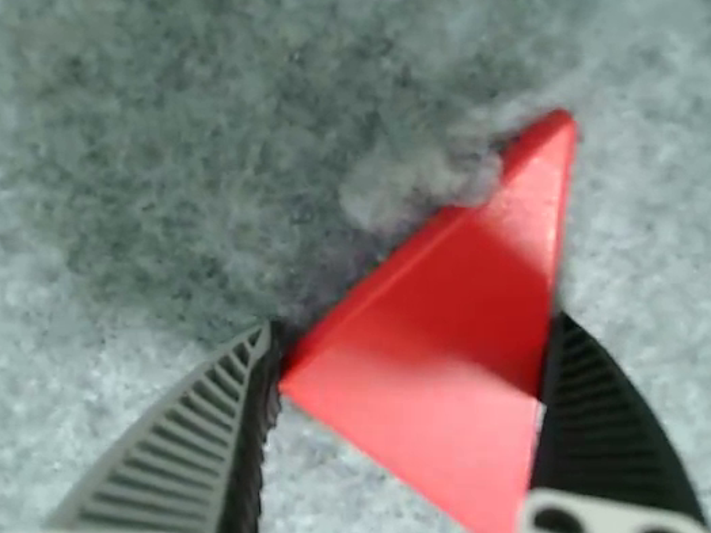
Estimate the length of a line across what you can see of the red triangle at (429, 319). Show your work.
True size ≈ 4.0 cm
Edges: (336, 307), (546, 335)
Size in the image = sqrt((546 - 336)^2 + (335 - 307)^2) = 212 px
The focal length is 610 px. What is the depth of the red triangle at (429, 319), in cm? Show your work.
Depth = focal length * true size / size in the image = 610 * 4.0 / 212 = 11.5 cm
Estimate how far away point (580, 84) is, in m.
0.101
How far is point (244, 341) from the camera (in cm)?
11.4
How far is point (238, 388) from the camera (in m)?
0.102
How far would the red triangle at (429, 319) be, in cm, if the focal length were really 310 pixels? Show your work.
Depth = focal length * true size / size in the image = 310 * 4.0 / 212 = 5.8 cm
